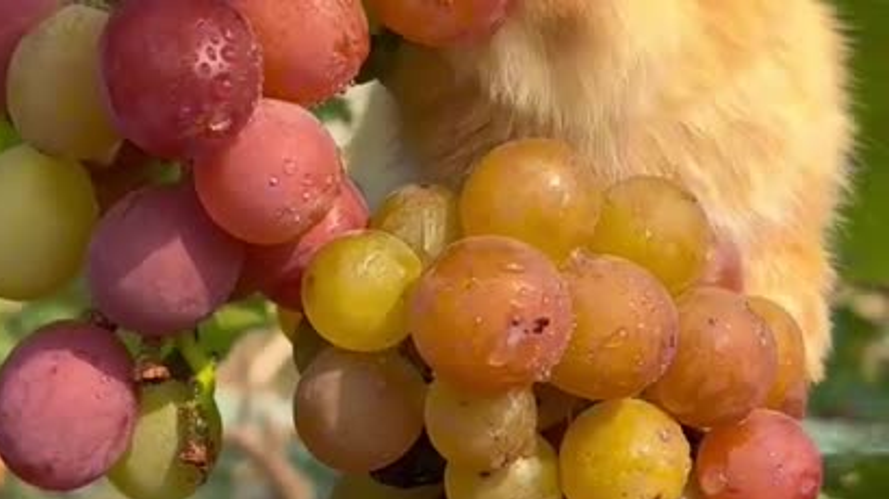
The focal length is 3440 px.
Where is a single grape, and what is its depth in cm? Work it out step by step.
Location: (63, 406)
Opposite edges: (40, 487), (87, 324)
Apparent size = √((87 - 40)² + (487 - 324)²) = 170 px
Real size ≈ 2.4 cm
Depth = focal length · real size / apparent size = 3440 · 2.4 / 170 = 48.6 cm
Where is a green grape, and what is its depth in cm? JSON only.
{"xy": [24, 224], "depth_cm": 48.9}
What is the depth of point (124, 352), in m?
0.488
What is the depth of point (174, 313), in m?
0.476
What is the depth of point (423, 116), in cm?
54.1
